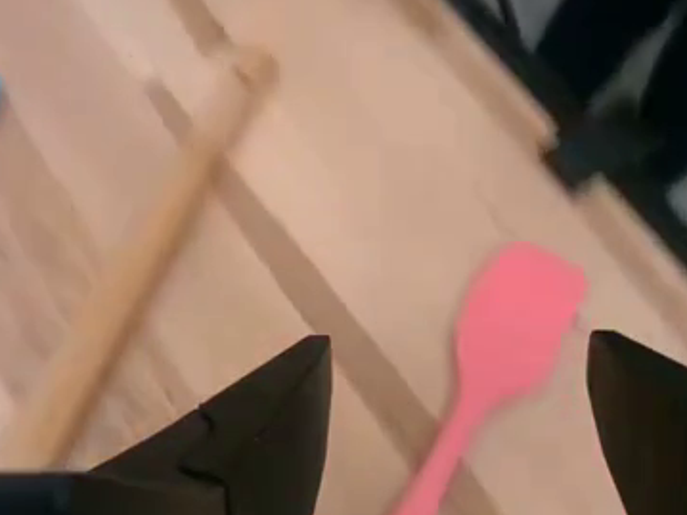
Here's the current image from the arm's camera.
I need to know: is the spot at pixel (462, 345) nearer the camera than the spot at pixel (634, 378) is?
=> no
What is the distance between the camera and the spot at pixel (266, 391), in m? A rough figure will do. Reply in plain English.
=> 0.08 metres from the camera.
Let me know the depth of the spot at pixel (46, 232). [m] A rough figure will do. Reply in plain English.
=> Its depth is about 0.23 metres.
